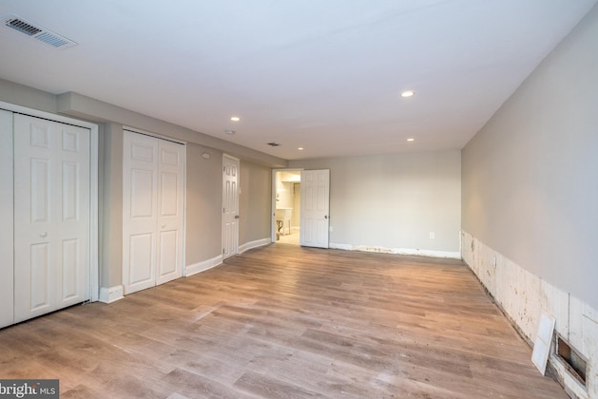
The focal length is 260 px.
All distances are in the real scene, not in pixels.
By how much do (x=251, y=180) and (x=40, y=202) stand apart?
4.33m

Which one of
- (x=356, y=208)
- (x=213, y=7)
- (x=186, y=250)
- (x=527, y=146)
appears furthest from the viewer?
(x=356, y=208)

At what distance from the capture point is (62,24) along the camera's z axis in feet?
5.40

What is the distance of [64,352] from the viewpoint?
2.20m

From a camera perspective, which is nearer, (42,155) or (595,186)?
(595,186)

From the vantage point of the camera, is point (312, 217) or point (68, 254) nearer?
point (68, 254)

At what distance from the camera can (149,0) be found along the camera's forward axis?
1.44 m

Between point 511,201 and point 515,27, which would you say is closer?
point 515,27

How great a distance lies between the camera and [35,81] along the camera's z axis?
2508 mm

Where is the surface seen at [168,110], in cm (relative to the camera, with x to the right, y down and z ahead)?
(-165, -112, 328)

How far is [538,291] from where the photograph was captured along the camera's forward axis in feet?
7.18

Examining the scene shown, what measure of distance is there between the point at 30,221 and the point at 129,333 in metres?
1.60

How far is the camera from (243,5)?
1.47 metres

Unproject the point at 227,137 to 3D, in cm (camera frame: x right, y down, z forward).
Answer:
(-127, -111, 464)

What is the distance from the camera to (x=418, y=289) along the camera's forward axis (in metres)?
3.84

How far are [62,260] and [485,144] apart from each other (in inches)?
222

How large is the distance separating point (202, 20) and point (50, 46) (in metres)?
1.25

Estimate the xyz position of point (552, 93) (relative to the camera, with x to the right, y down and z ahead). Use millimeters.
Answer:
(1906, -797, 1970)

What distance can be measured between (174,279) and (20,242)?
1.93m

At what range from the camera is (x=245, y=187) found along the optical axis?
258 inches

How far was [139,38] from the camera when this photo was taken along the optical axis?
5.88 feet

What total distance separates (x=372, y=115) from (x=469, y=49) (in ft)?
4.89

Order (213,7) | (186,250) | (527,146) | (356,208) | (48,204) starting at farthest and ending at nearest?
1. (356,208)
2. (186,250)
3. (48,204)
4. (527,146)
5. (213,7)
